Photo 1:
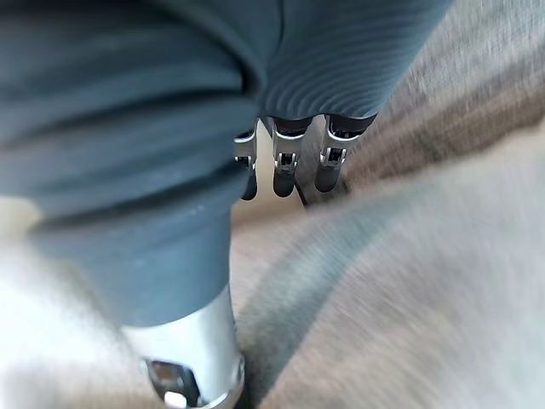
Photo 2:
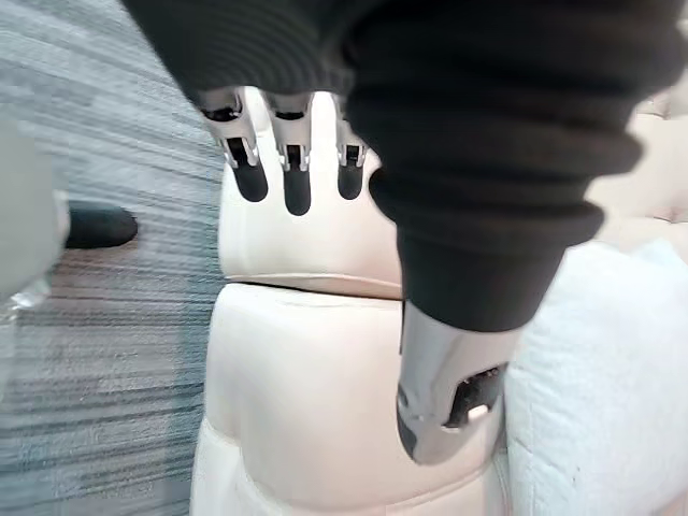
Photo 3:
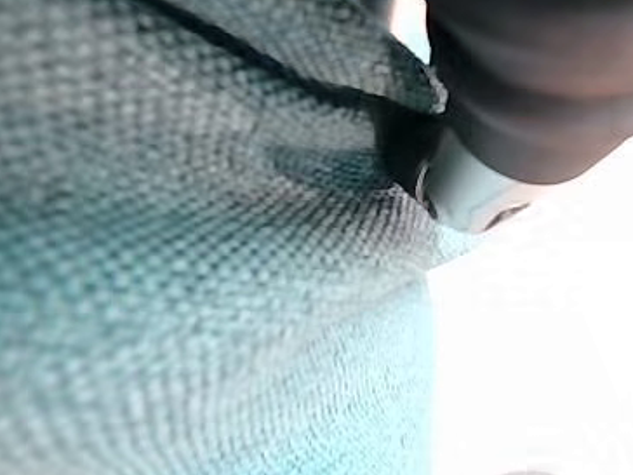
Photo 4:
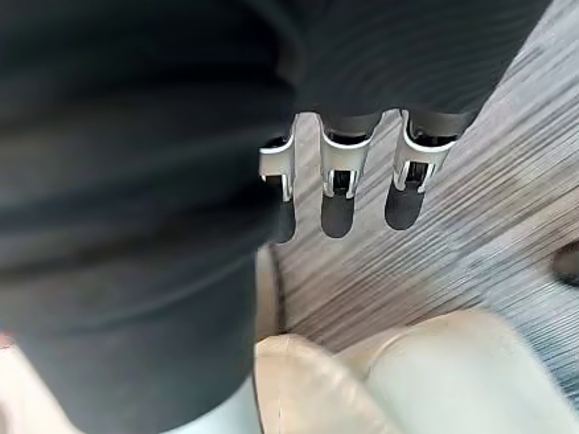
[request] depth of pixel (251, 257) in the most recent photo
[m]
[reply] Approximately 0.073 m.
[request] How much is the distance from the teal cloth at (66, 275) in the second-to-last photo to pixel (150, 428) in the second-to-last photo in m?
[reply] Approximately 0.027 m.
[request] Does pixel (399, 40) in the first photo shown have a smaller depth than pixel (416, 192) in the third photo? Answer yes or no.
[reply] Yes.
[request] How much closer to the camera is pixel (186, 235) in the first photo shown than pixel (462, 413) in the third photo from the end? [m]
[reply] 0.021 m.
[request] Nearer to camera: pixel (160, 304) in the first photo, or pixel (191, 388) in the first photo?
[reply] Pixel (160, 304) in the first photo.
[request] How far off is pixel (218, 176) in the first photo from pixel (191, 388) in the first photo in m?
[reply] Approximately 0.074 m.
